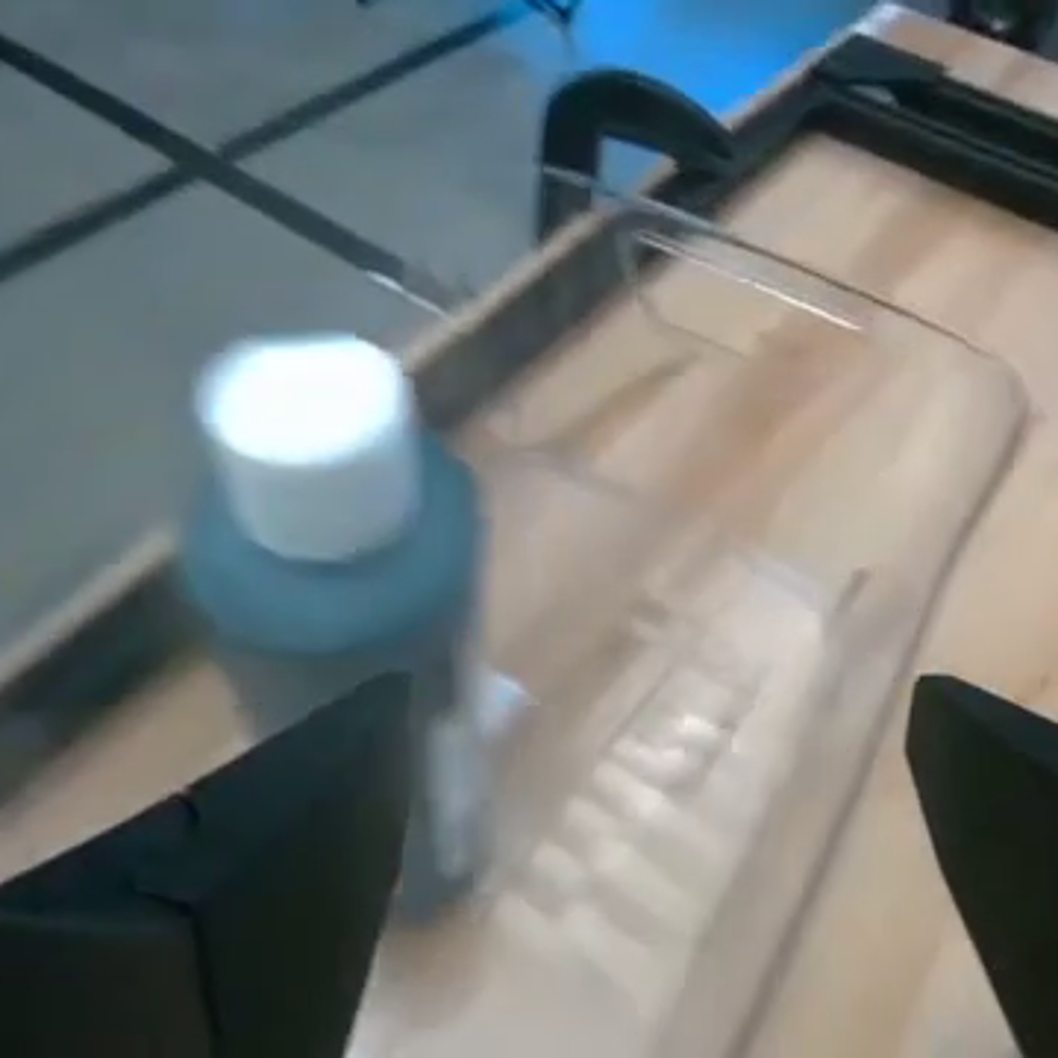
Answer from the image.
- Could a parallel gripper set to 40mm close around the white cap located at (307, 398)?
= yes
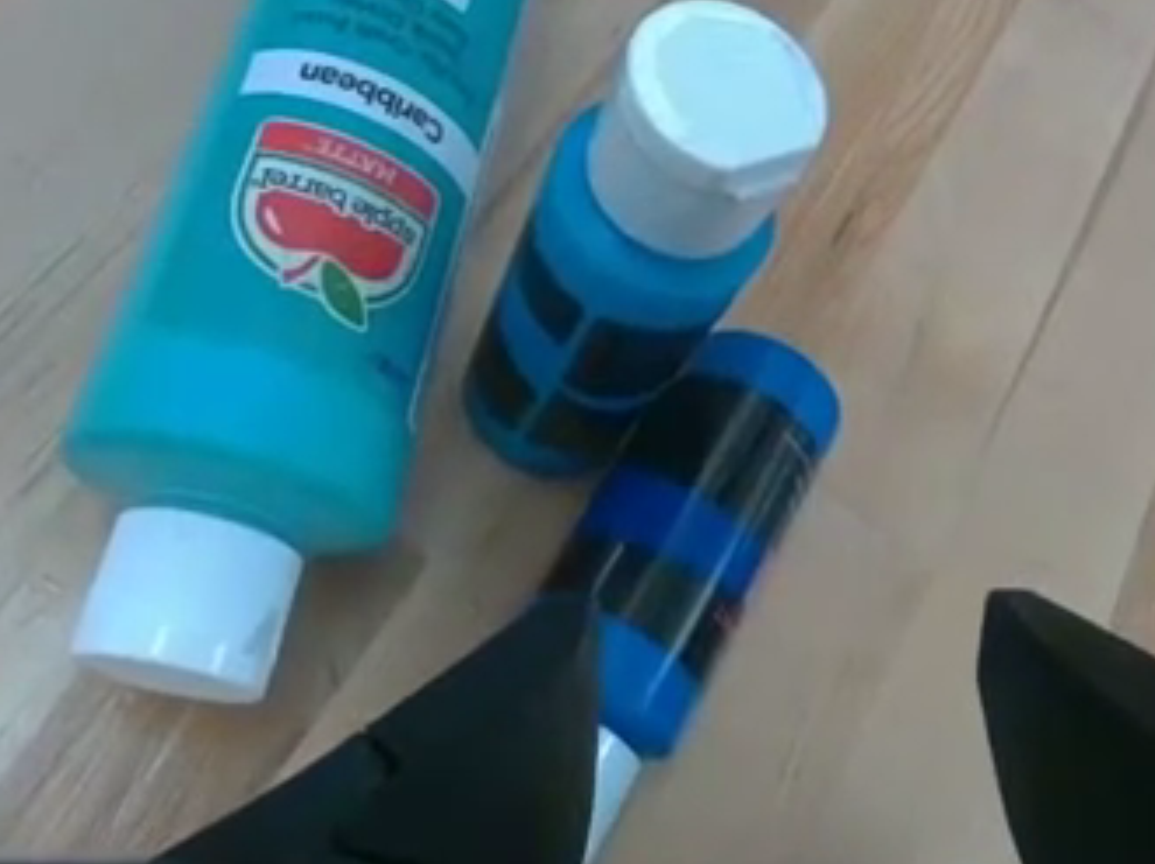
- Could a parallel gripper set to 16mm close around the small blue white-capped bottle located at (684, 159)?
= no
